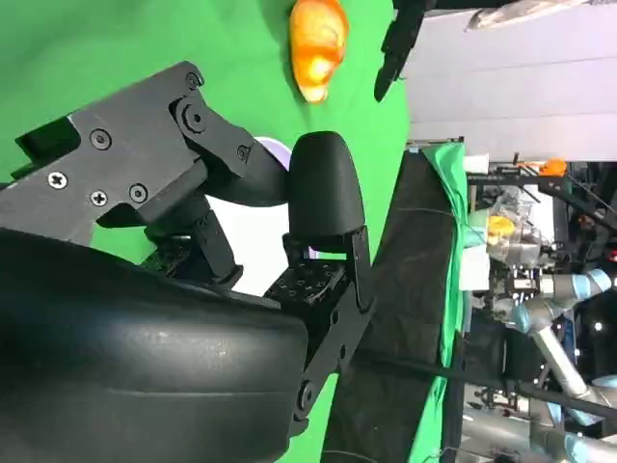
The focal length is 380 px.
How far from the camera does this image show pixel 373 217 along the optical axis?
597 mm

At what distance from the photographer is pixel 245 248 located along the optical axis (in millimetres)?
306

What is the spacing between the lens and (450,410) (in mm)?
926

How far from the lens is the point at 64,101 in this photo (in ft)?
0.595

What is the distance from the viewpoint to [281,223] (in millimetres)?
346

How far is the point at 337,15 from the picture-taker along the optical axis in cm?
33.5

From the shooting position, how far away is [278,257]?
34.4 centimetres

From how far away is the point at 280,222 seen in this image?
345 mm
